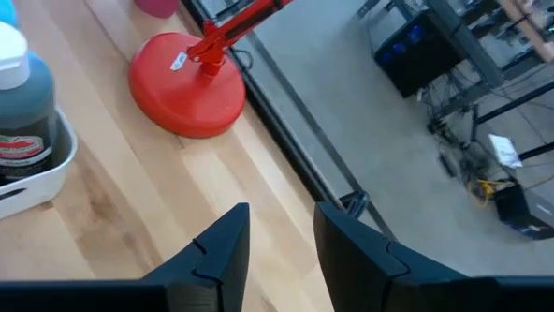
Should the end effector go left or right so it's aligned with the bottle at column 8, row 104? left
How far in front of the tool tip does the bottle at column 8, row 104 sit along the approach axis, ignoring sideways offset? Roughly is fine. approximately 7 cm
Give the up/down error between the gripper's forward axis and the bottle at column 8, row 104, measured in the wrist camera view. Roughly is fine. up: 3 cm
